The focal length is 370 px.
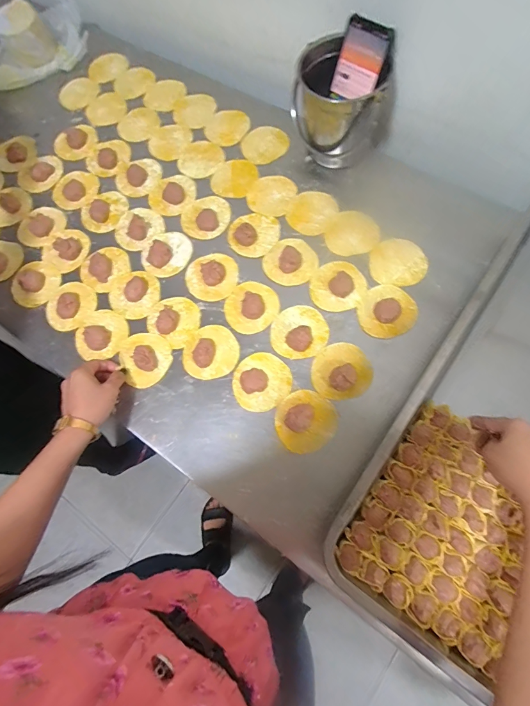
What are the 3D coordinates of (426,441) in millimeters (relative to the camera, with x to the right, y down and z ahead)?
(195, 107, 444)

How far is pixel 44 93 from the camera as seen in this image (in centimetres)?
75.6

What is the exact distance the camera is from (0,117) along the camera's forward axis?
0.762 m

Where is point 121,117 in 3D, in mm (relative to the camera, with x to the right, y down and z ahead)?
(-271, -446, 704)

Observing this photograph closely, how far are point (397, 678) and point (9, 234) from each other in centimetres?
142.4

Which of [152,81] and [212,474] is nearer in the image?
[212,474]

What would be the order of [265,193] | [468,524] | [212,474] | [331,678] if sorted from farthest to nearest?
[331,678] → [265,193] → [212,474] → [468,524]

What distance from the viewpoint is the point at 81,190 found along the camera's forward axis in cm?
65.9

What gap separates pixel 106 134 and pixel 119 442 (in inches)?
36.84

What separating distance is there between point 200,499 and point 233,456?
0.850 metres

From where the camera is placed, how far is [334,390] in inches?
19.88

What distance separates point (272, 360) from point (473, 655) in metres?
0.391

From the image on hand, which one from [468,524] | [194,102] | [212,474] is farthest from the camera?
[194,102]

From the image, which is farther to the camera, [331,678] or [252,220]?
[331,678]

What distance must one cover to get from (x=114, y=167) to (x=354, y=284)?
482 millimetres

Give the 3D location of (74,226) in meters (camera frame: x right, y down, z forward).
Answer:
(-0.326, -0.218, 0.638)

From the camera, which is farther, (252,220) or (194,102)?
(194,102)

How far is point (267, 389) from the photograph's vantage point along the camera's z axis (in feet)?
1.693

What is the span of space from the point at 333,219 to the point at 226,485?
43.5cm

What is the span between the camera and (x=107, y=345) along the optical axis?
1.849ft

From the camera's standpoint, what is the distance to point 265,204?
2.014ft

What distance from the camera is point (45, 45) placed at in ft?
2.412

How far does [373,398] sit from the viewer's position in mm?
498
